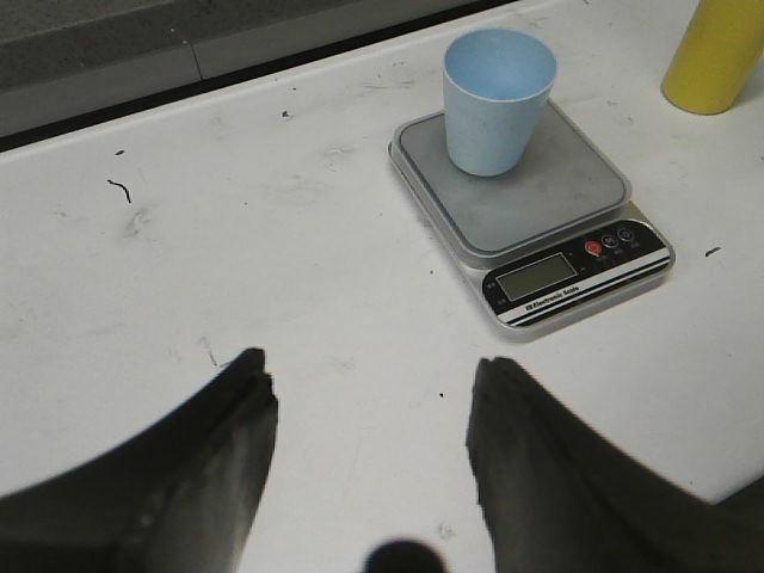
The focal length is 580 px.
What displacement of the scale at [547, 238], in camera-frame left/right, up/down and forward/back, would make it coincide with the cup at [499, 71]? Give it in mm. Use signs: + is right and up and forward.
[-33, +120, +7]
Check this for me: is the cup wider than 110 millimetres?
No.
